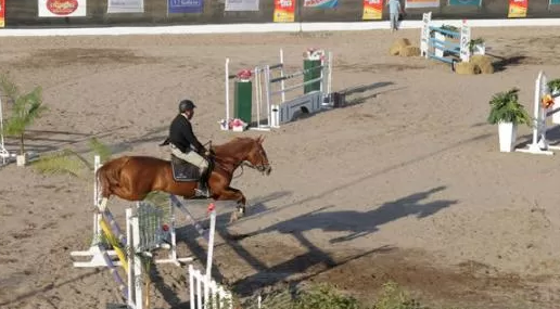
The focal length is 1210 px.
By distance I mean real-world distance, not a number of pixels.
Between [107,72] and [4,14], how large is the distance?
777cm

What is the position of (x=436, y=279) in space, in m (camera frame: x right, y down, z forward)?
(1.78, 1.42, 13.92)

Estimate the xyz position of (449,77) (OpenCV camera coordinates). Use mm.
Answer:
(3947, -1796, 28450)

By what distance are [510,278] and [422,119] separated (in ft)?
32.1

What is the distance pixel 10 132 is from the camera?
19248mm

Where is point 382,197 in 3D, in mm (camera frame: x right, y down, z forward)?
(1492, 633, 17774)

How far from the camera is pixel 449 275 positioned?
14073mm

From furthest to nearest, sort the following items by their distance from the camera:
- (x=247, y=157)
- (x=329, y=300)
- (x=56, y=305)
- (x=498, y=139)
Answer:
(x=498, y=139), (x=247, y=157), (x=56, y=305), (x=329, y=300)

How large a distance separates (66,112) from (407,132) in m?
6.75

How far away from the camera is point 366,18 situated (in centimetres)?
3743

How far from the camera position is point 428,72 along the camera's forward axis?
2917cm

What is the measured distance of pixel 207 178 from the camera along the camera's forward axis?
1503cm

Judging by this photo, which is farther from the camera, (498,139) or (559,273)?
(498,139)

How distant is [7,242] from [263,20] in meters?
22.3

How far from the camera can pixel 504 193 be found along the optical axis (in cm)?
1814

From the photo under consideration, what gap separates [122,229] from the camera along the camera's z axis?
16171 millimetres

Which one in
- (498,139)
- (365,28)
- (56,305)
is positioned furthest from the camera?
(365,28)

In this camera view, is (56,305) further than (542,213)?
No

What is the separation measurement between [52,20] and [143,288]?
23.8 metres

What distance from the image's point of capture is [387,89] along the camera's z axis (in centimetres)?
2679

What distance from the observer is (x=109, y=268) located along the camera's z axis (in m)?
13.9

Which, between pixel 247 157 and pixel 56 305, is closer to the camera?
pixel 56 305

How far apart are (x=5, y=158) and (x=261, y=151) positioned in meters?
5.73
